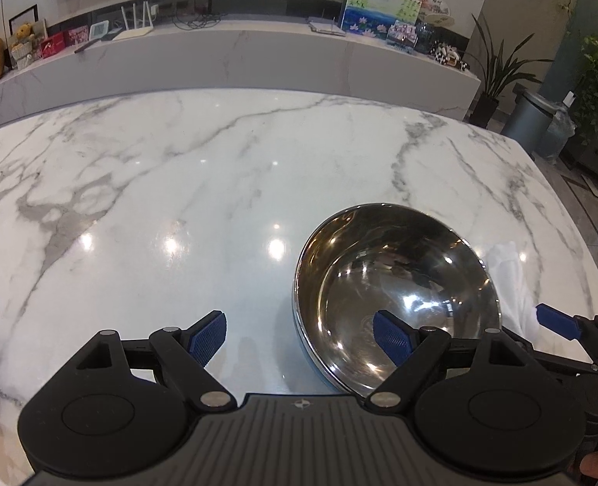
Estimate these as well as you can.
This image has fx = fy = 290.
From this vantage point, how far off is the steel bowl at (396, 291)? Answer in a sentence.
The camera is separated from the steel bowl at (396, 291) by 18.9 cm.

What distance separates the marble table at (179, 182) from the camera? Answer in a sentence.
The distance between the lens and the marble table at (179, 182) is 26.5 cm.

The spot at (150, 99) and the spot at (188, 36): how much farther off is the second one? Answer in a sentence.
The depth of the spot at (188, 36) exceeds that of the spot at (150, 99) by 60.4 cm.

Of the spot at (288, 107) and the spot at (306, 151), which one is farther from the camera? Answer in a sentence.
Of the spot at (306, 151) and the spot at (288, 107), the camera is farther from the spot at (288, 107).

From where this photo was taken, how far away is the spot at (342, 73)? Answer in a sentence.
The distance from the camera to the spot at (342, 73) is 118.7 cm.

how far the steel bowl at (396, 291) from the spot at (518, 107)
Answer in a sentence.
The segment joining the steel bowl at (396, 291) and the spot at (518, 107) has a length of 178.7 cm.

